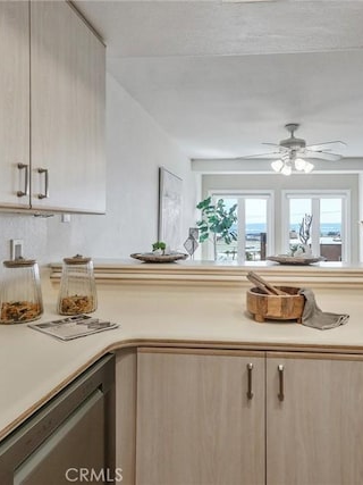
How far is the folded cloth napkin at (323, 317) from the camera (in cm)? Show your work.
Edge pixels: (299, 290), (347, 322)
Actual size ≈ 22.8 cm
Size in pixels = √((347 − 299)² + (322 − 290)²) = 58 px
Focal length ≈ 370 px
Distance from the camera = focal length × actual size ÷ size in pixels = 370 × 22.8 ÷ 58 = 145.4 cm
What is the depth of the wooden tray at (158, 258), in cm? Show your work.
Edge pixels: (131, 257), (187, 256)
Actual size ≈ 30.3 cm
Size in pixels = √((187 − 131)² + (257 − 256)²) = 56 px
Distance from the camera = focal length × actual size ÷ size in pixels = 370 × 30.3 ÷ 56 = 200.2 cm
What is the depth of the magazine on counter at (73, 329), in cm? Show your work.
Edge pixels: (28, 326), (118, 325)
Actual size ≈ 33.5 cm
Size in pixels = √((118 − 28)² + (326 − 325)²) = 90 px
Distance from the camera = focal length × actual size ÷ size in pixels = 370 × 33.5 ÷ 90 = 137.7 cm
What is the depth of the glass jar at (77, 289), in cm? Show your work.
Edge pixels: (77, 254), (77, 315)
Actual size ≈ 26.3 cm
Size in pixels = 315 − 254 = 61 px
Distance from the camera = focal length × actual size ÷ size in pixels = 370 × 26.3 ÷ 61 = 159.5 cm
